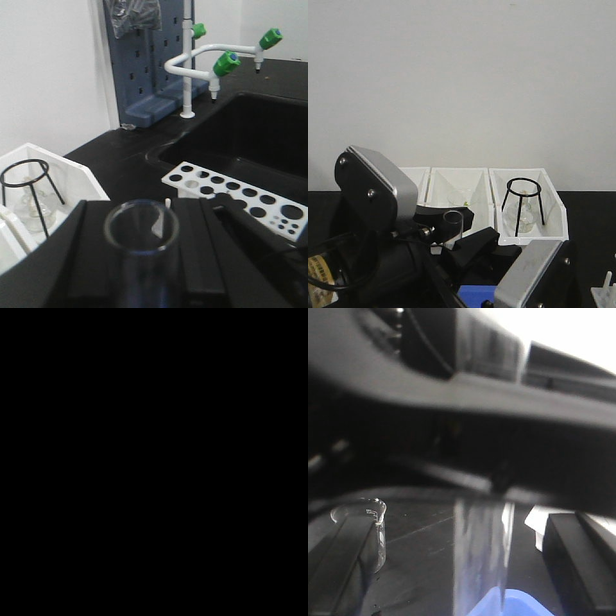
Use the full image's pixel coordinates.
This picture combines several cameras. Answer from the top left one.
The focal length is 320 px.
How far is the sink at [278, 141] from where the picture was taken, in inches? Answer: The depth is 41.6 inches.
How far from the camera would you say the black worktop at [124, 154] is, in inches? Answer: It's roughly 31.8 inches from the lens.
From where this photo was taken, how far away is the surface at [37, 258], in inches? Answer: That's 3.1 inches.
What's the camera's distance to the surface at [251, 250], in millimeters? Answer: Close to 188 millimeters.
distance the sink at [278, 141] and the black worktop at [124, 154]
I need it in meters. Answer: roughly 0.547 meters
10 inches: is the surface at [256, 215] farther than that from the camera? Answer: yes
